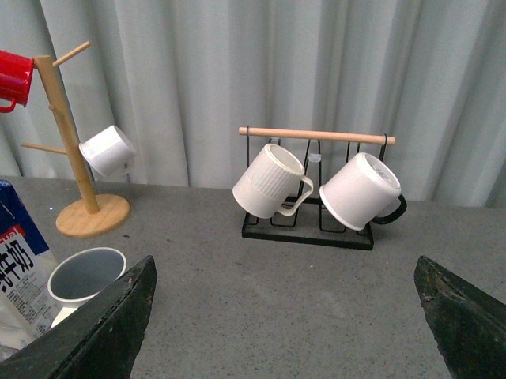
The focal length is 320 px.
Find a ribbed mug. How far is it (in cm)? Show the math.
Position in the image: (270, 184)
Edges: (253, 215), (297, 157)
Span in pixels = sqrt((297 - 253)^2 + (215 - 157)^2) = 73 px
True span: about 11.6 cm
Depth = focal length * true span / span in pixels = 320 * 11.6 / 73 = 50.8 cm
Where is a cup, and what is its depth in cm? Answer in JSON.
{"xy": [85, 276], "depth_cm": 38.5}
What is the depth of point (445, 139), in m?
0.602
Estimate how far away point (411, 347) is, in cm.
37.6
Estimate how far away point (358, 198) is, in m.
0.454
